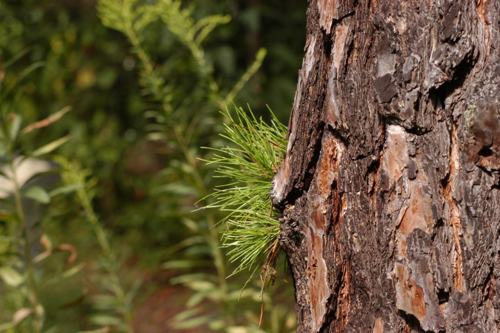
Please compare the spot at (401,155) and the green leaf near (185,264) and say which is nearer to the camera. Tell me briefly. The spot at (401,155) is closest.
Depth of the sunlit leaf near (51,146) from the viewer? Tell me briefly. The camera is 0.993 m from the sunlit leaf near (51,146).
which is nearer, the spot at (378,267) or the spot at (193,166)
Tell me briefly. Closer: the spot at (378,267)
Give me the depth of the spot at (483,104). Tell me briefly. 0.615 m.
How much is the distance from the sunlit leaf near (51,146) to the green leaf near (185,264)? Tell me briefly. Roughly 0.261 m.
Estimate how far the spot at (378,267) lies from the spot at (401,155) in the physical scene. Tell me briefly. roughly 0.107 m
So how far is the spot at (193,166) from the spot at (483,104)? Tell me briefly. I'd say 0.496 m.
